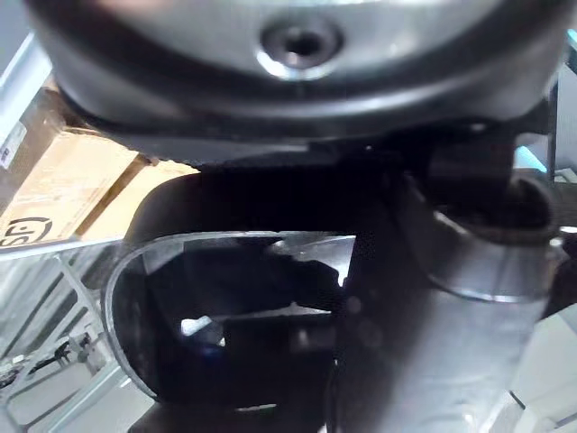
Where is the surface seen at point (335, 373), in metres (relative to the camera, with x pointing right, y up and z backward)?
(0.011, -0.044, -0.084)

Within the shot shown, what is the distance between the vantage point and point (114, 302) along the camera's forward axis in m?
0.103

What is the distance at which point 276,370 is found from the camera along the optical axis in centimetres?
14.6

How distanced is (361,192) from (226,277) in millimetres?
87

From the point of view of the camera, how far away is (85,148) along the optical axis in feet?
1.254

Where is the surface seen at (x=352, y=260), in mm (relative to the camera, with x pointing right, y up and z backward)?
(14, -7, -70)

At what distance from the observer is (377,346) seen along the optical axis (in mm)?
63

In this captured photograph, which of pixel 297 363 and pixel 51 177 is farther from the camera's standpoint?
pixel 51 177

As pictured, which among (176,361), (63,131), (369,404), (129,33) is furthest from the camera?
(63,131)

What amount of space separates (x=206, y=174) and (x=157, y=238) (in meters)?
0.023

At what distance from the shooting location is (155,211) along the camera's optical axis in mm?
80

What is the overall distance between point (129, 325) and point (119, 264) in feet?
0.116

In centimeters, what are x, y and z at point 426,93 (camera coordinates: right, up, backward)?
(2.0, 2.2, -4.4)

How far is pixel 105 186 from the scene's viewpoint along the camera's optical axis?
47.0 cm

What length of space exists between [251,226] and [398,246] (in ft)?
0.133

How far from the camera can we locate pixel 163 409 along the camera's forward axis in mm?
137

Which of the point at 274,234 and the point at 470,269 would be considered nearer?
the point at 470,269

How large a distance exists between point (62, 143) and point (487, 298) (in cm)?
48.0

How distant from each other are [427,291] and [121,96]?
0.209ft

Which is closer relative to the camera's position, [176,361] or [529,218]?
[529,218]

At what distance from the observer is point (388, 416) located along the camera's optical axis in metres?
0.066

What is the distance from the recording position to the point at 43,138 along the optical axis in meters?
0.336

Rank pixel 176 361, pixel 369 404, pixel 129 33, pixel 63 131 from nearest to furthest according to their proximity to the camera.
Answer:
pixel 129 33 → pixel 369 404 → pixel 176 361 → pixel 63 131
